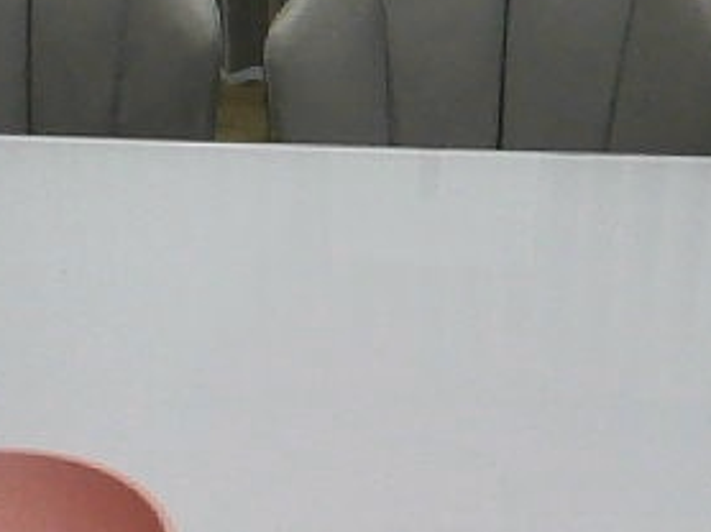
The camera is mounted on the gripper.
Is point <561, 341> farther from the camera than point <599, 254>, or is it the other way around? point <599, 254>
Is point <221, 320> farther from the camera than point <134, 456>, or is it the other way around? point <221, 320>
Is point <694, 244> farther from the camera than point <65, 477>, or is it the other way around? point <694, 244>
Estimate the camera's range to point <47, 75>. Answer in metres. 1.377 m
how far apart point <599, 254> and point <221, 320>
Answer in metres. 0.228 m
